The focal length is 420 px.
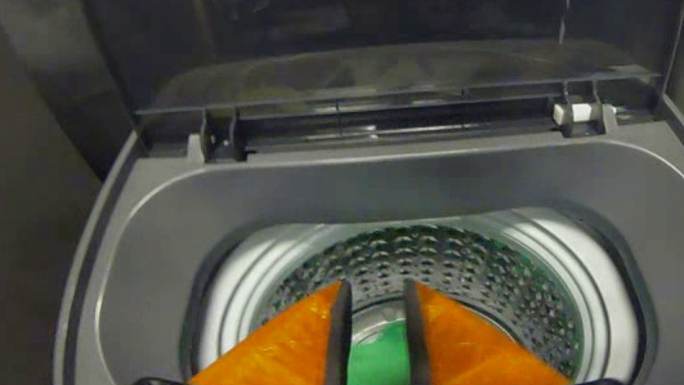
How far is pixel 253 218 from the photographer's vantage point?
0.257 meters

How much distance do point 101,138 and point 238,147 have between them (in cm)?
83.1

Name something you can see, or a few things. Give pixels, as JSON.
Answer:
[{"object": "perforated steel drum", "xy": [481, 267]}, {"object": "grey top-loading washing machine", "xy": [159, 222]}]

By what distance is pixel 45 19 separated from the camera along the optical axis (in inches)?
25.21

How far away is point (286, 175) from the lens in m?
0.228

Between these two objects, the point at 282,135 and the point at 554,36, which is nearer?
the point at 554,36

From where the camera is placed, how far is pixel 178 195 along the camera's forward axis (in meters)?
0.237

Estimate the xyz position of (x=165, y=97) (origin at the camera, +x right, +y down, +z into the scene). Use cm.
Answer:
(-11.6, -6.6, 25.1)

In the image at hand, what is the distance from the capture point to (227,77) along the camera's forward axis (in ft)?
0.783

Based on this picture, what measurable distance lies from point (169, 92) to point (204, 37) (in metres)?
0.050

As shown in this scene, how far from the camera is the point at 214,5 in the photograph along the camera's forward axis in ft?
0.668

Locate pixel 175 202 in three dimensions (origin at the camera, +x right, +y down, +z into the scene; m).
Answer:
(-0.098, 0.010, 0.238)

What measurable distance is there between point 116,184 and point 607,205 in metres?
0.298

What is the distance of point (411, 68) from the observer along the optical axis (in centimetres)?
22.8

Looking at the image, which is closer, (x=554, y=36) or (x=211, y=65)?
(x=554, y=36)

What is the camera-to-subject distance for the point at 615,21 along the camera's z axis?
0.613ft

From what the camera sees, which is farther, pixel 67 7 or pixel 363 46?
pixel 67 7

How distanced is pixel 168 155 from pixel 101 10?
11.6 cm
